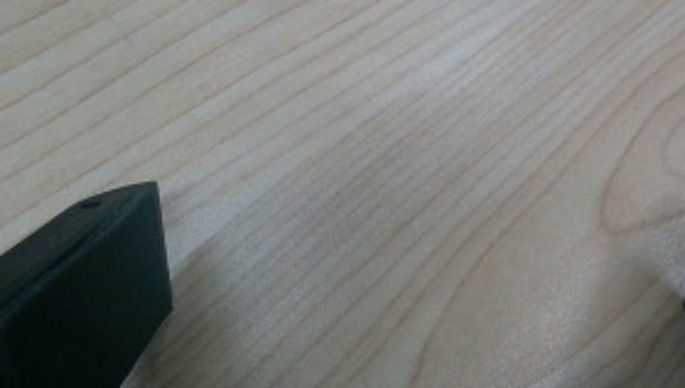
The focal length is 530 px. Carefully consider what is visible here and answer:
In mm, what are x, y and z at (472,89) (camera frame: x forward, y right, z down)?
(115, 29, -23)

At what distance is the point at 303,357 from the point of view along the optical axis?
0.311ft

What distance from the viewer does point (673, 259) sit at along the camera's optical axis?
9.8 cm

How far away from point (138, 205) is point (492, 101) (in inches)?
2.91

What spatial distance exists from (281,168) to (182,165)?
0.020 metres

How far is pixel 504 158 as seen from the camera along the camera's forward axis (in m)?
0.108

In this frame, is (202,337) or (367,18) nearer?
(202,337)

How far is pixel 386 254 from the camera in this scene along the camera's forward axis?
0.334 feet

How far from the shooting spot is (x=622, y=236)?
0.100 m

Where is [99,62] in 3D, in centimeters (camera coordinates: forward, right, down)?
(12.3, -5.4, -3.0)

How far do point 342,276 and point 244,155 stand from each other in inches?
1.29

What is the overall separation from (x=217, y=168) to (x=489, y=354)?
2.52 inches

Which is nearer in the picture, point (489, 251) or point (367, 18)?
point (489, 251)

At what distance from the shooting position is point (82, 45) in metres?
0.125

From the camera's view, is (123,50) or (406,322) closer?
(406,322)

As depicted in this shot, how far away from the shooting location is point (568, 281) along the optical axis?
0.319ft

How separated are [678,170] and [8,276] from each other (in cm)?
11.6

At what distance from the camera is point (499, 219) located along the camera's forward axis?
103 mm

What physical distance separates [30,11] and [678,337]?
15.6cm

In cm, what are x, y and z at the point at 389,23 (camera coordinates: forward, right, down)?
(12.3, 1.1, -4.0)

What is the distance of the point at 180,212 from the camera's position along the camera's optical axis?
107mm
